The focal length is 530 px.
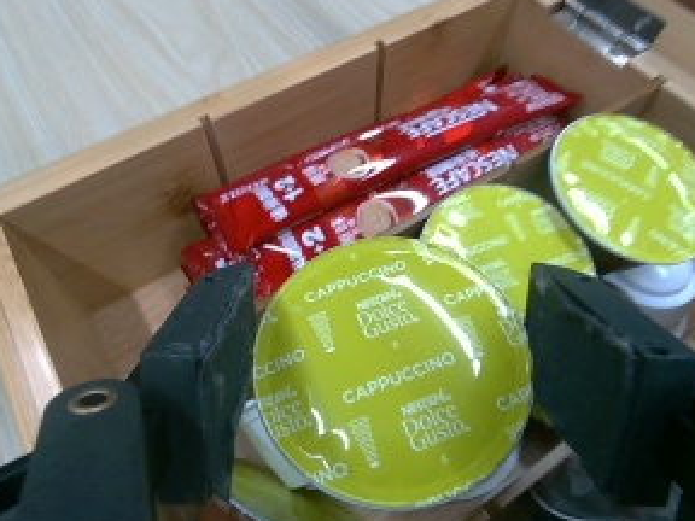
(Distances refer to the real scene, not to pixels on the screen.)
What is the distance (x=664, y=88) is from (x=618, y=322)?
14.2 cm

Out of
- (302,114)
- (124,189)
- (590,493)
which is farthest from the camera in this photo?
(302,114)

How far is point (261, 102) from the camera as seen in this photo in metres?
0.178

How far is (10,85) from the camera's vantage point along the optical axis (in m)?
0.293

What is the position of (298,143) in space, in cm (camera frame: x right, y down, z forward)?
(-1.9, -4.5, 20.1)

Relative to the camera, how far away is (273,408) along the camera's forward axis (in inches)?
3.44

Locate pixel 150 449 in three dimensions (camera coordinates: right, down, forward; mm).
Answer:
(-23, 23, 62)

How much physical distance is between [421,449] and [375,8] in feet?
1.010

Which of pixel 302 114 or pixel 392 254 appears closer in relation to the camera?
pixel 392 254

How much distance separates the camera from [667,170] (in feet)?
0.528

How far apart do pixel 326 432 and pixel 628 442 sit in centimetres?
4.4

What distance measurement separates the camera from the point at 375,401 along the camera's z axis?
0.282ft

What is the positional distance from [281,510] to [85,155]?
0.396 feet

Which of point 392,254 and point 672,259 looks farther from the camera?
point 672,259

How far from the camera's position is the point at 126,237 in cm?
18.8

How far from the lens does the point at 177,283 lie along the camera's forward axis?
215 mm

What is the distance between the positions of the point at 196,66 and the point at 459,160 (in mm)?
182

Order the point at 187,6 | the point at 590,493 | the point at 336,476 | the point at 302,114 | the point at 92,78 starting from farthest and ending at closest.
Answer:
the point at 187,6 > the point at 92,78 > the point at 302,114 > the point at 590,493 > the point at 336,476

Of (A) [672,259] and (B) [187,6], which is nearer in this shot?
(A) [672,259]

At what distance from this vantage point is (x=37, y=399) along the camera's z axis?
123 millimetres

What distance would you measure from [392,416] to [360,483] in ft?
0.038

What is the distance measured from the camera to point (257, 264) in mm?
170

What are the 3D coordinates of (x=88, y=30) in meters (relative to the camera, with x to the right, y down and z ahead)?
(-0.158, -0.141, 0.318)
